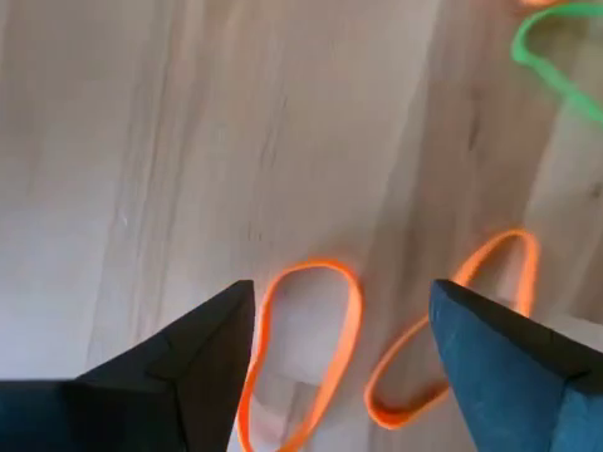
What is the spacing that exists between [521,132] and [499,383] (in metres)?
0.08

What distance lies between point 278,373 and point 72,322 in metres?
0.08

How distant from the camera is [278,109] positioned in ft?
0.42

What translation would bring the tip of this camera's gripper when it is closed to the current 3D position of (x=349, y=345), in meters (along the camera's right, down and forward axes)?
(0.004, 0.021, 0.029)

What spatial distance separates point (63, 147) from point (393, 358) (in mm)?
133

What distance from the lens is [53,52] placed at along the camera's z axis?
13.4cm

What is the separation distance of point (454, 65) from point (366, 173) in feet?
0.14

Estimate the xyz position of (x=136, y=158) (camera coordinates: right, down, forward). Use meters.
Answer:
(-0.055, -0.022, 0.137)

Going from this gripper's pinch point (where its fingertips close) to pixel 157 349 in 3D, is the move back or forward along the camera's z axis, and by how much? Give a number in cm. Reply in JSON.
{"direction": "back", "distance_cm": 4.2}

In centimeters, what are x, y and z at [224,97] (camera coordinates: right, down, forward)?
(-2.5, -4.1, 13.1)

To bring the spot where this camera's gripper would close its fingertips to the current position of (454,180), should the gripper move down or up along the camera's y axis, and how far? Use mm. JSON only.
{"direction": "up", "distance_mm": 34}

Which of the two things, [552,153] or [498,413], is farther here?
[552,153]

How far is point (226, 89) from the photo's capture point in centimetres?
13.0

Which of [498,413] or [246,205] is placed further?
[246,205]

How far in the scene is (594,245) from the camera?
0.12 metres

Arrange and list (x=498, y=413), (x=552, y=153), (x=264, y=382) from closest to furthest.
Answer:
(x=498, y=413) < (x=552, y=153) < (x=264, y=382)

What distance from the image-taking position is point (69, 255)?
144mm

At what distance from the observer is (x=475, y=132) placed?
0.12 m

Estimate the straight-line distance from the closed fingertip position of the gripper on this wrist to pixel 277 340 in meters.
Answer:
0.04

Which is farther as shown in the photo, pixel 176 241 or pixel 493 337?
pixel 176 241

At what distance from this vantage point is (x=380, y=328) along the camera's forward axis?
0.14m

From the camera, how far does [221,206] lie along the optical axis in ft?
0.45

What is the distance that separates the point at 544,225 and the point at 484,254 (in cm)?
2.1

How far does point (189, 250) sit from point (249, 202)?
0.088 feet

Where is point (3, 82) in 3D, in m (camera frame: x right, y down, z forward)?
(-0.100, -0.048, 0.138)

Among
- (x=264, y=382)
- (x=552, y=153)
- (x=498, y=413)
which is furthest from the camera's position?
(x=264, y=382)

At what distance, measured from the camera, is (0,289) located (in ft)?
0.49
